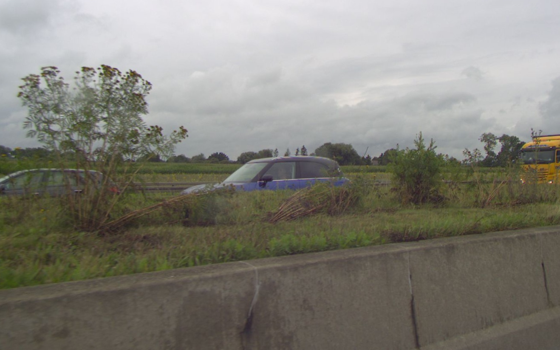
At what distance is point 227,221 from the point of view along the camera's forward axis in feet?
13.0

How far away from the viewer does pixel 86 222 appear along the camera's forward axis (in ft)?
11.2

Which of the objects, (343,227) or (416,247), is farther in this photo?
(343,227)

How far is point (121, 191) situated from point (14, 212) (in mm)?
1099

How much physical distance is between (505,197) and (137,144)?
5855 millimetres

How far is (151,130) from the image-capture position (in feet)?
13.0

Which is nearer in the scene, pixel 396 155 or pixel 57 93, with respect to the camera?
pixel 57 93

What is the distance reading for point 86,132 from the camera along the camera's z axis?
3.57 metres

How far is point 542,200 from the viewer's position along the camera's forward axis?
6.72 m

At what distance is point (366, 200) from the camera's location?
5499 millimetres

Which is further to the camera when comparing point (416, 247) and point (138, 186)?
point (138, 186)

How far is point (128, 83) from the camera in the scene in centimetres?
361

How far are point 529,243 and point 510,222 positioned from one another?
29cm

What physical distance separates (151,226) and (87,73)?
1337 mm

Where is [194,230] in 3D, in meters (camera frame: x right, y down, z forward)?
(-0.66, 0.41, 3.23)

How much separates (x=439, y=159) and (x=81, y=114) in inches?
193

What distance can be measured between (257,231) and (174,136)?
1.33m

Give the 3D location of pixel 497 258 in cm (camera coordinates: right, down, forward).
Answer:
(168, 62, 326)

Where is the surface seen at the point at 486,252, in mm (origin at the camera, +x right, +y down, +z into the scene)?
(1550, 561, 3178)

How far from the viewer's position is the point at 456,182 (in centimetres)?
685

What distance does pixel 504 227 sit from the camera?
12.0ft

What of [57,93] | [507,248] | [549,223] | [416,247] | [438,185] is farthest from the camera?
[438,185]

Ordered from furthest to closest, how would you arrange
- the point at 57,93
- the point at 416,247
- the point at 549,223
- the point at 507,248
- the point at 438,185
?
the point at 438,185 → the point at 549,223 → the point at 57,93 → the point at 507,248 → the point at 416,247
